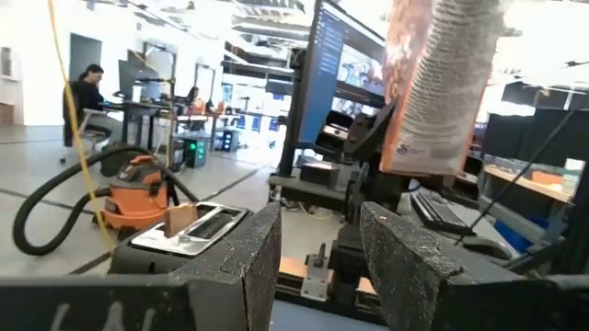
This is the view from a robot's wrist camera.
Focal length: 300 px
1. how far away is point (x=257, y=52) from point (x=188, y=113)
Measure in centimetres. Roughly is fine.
166 cm.
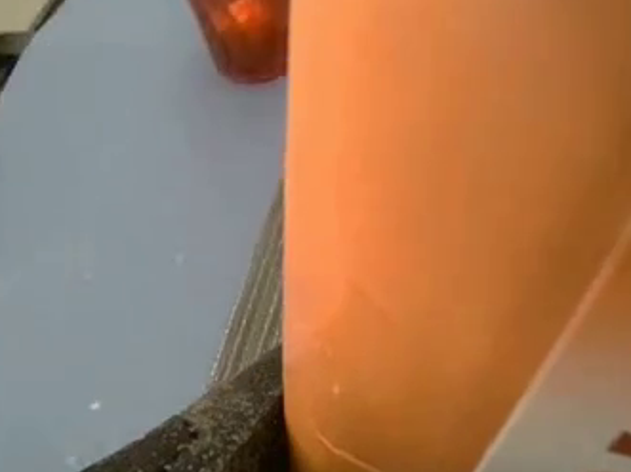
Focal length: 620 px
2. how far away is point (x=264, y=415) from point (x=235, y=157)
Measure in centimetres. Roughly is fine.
37 cm.
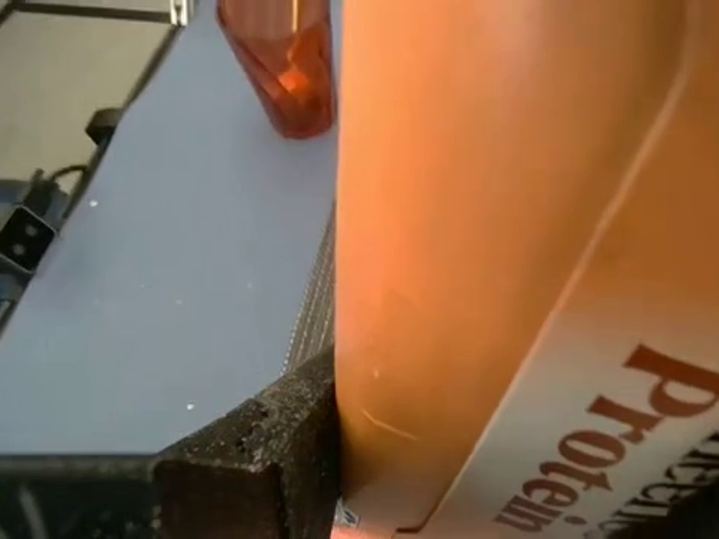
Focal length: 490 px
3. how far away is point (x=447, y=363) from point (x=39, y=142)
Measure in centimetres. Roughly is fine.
207 cm.
